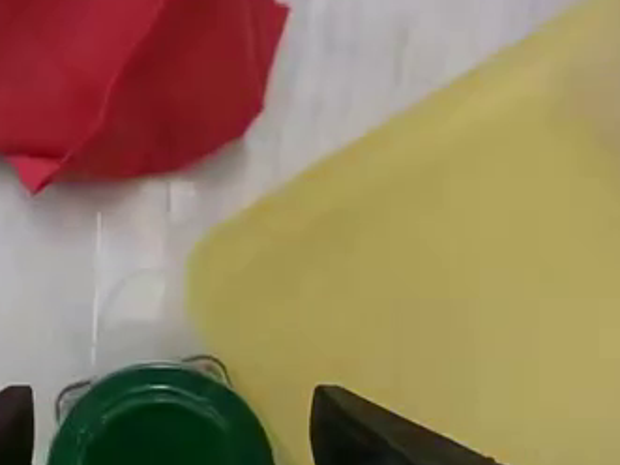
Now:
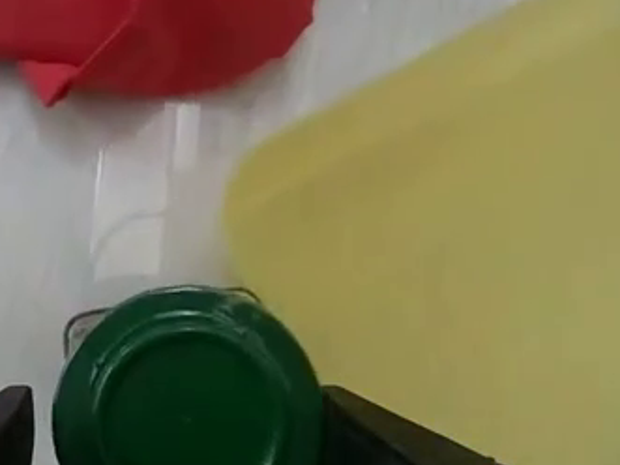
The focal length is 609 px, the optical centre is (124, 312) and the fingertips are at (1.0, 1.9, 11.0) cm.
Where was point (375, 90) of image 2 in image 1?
[328, 163]
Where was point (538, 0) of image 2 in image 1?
[472, 77]
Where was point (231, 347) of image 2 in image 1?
[197, 415]
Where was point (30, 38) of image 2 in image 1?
[16, 137]
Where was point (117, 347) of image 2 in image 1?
[97, 419]
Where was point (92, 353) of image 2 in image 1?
[76, 425]
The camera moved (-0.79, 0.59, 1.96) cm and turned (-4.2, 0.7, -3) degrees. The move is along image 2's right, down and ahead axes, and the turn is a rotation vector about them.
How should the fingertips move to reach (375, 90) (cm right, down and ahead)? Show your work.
Same point in image 1: (328, 163)
Lens distortion: small
Corrected for the turn = (328, 163) rotated by (4.2, -0.7, 3) degrees = (333, 126)
Disparity in x = 333 - 375 = -42 px
Pixels from centre = 333 - 124 = 209 px
Depth = (focal length * move right - pixels from centre * move ahead) / disparity = (609 * (-0.79) - 209 * 1.96) / (-42) = (-481.11 - 409.64) / (-42) = -890.75 / (-42) = 21.2 cm
Right of the camera = (x - centre x) * depth / focal length = (375 - 124) * 21.2 / 609 = 8.7 cm
Down from the camera = (y - centre y) * depth / focal length = (90 - 312) * 21.2 / 609 = -7.7 cm
From the fingertips = (right, down, depth) - fingertips = (8.7, -7.7, 21.2) - (1.0, 1.9, 11.0) = (7.7, -9.6, 10.2) cm
Between the fingers? no
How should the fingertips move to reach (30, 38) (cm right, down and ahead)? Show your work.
Same point in image 1: (16, 137)
Lens distortion: small
Corrected for the turn = (16, 137) rotated by (4.2, -0.7, 3) degrees = (16, 81)
Disparity in y = 81 - 38 = 43 px
Pixels from centre = 81 - 312 = -231 px
Depth = (focal length * move down - pixels from centre * move ahead) / disparity = (609 * 0.59 - (-231) * 1.96) / 43 = (359.31 - (-452.76)) / 43 = 812.07 / 43 = 18.9 cm
Right of the camera = (x - centre x) * depth / focal length = (30 - 124) * 18.9 / 609 = -2.9 cm
Down from the camera = (y - centre y) * depth / focal length = (38 - 312) * 18.9 / 609 = -8.5 cm
From the fingertips = (right, down, depth) - fingertips = (-2.9, -8.5, 18.9) - (1.0, 1.9, 11.0) = (-3.9, -10.4, 7.9) cm
Between the fingers? no
